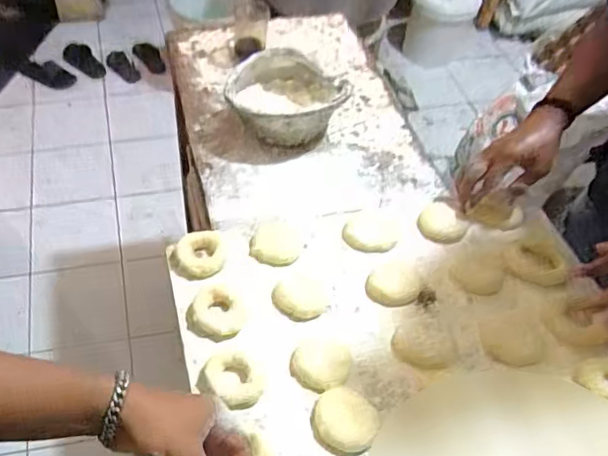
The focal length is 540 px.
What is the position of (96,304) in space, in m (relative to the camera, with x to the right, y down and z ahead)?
(-0.709, 0.258, 1.744)

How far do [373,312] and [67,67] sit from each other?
2.420 m

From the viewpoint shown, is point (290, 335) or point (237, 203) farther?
point (237, 203)

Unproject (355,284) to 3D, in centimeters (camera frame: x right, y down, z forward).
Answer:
(6.9, 8.1, 77.2)

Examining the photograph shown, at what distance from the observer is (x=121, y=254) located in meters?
1.834

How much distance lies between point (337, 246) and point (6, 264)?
143.7cm

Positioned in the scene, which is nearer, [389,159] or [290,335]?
[290,335]

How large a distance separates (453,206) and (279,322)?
1.145 feet

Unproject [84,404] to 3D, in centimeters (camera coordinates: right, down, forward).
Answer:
(-16.4, 13.2, 37.2)

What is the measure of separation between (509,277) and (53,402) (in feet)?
2.142

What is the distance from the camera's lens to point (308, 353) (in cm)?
68.4

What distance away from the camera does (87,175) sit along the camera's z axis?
6.969ft

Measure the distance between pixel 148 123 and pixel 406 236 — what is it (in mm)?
1741

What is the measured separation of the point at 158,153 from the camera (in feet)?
7.196

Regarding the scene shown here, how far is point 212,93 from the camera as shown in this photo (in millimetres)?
1088

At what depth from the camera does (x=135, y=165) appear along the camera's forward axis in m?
2.159

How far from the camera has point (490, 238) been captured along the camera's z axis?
86.3 centimetres

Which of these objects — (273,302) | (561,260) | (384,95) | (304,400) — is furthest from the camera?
(384,95)

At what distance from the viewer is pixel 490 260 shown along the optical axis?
833 millimetres

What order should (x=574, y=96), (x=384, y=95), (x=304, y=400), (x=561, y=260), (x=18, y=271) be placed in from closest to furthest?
(x=304, y=400) < (x=561, y=260) < (x=574, y=96) < (x=384, y=95) < (x=18, y=271)

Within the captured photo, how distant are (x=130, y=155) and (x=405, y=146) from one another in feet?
4.810

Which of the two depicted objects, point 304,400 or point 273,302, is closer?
point 304,400

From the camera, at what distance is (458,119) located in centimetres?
274.0
